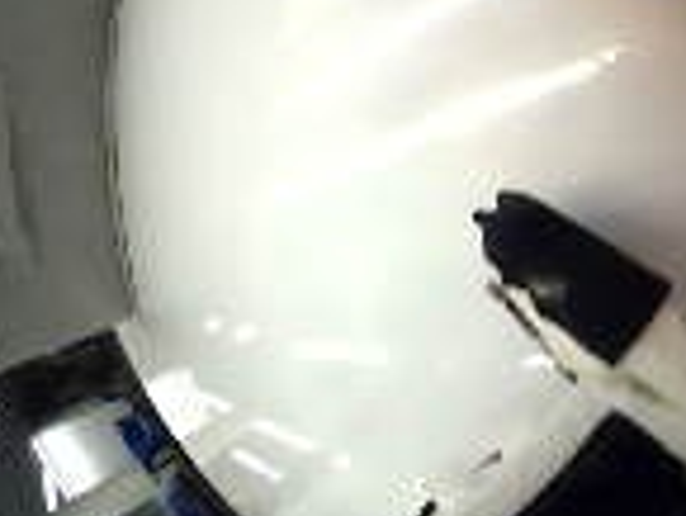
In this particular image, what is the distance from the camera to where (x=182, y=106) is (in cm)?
14.6

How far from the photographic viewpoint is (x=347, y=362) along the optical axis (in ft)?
0.372

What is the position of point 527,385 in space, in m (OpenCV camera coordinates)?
(0.039, 0.030, 0.070)

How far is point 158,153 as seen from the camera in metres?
0.183

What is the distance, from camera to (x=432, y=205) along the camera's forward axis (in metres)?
0.072

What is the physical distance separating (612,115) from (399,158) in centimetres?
4.4

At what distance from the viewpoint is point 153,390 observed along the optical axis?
0.460 metres

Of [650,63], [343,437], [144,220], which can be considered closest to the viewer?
[650,63]

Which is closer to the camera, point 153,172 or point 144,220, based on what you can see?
point 153,172

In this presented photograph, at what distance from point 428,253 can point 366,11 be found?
5.6cm

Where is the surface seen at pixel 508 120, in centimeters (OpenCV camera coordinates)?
(2.9, -2.4, 5.5)

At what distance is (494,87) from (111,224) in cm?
32.7

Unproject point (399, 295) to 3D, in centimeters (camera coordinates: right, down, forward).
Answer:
(1.4, 1.0, 8.8)

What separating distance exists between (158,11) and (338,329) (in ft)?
0.583

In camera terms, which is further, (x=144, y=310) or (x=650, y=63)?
(x=144, y=310)

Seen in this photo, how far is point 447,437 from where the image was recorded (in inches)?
3.71

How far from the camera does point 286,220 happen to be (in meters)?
0.112

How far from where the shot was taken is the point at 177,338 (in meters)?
0.261

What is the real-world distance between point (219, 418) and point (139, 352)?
0.240 m

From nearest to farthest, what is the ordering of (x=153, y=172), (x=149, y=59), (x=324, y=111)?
1. (x=324, y=111)
2. (x=149, y=59)
3. (x=153, y=172)

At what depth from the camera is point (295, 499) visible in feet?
0.703

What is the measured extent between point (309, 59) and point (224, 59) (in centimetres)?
4.8

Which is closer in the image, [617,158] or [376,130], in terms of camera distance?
[617,158]
